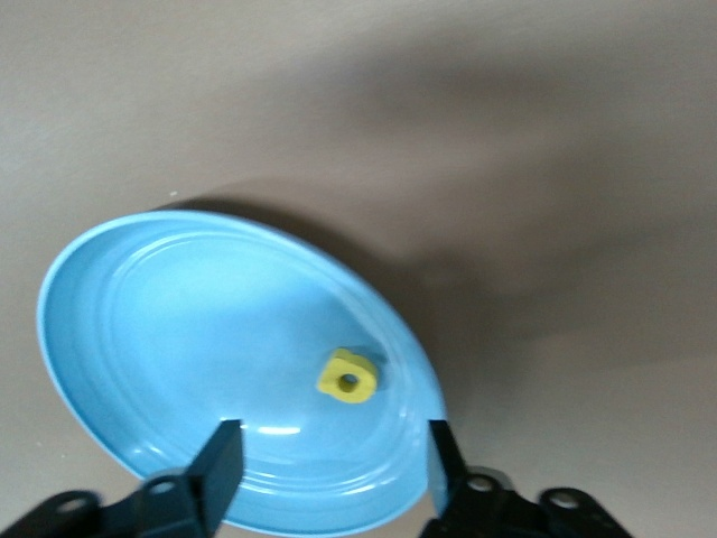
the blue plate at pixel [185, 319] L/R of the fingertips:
left
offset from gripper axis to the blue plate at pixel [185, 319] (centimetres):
7.4 left, 3.6 up
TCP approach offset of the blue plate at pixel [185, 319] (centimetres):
4.6
